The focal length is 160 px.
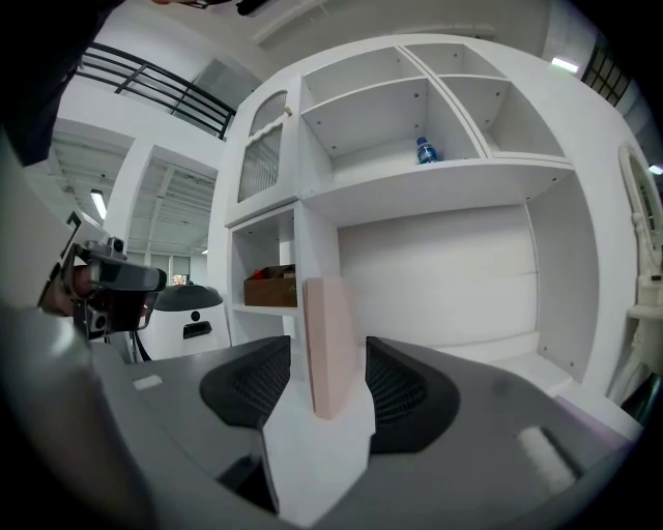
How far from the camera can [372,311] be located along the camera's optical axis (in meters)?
0.519

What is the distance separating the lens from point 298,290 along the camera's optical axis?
318mm

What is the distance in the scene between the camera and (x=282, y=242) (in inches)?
25.29

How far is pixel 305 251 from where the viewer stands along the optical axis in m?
0.337

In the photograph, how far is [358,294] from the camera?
54.3cm

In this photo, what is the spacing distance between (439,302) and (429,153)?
461mm

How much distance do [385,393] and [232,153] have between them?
184.0 centimetres

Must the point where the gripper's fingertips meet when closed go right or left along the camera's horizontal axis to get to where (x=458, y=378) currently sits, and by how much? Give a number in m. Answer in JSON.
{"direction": "right", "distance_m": 0.051}

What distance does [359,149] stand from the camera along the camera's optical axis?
0.534 metres

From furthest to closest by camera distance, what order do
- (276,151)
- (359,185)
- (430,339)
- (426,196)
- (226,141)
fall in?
(226,141), (430,339), (276,151), (426,196), (359,185)

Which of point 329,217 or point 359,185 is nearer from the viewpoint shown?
point 359,185

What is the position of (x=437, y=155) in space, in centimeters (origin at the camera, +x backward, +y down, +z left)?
(-36.0, -32.3, -31.9)

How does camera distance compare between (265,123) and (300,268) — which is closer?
(300,268)

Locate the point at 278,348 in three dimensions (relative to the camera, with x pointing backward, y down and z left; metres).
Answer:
(-0.082, 0.050, 0.031)

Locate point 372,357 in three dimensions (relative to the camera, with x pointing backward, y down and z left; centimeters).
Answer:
(-8.3, 5.6, -2.4)

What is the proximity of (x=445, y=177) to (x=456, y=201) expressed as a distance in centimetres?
15.4

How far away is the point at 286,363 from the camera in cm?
9.0

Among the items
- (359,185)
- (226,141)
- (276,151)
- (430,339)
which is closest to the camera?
(359,185)

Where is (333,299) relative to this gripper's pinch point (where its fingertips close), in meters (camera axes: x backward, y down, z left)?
(-0.227, 0.027, -0.011)

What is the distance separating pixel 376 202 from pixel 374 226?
0.169m

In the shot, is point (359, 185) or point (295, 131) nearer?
point (359, 185)

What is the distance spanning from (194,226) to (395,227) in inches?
159.11

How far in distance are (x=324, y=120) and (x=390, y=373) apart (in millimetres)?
611

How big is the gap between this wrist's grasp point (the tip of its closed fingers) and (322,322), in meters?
0.191

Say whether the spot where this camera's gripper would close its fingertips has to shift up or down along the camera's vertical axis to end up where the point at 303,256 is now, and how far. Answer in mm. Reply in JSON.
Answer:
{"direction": "up", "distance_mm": 67}

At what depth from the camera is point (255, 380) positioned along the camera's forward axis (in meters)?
0.058

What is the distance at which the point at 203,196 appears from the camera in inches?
74.20
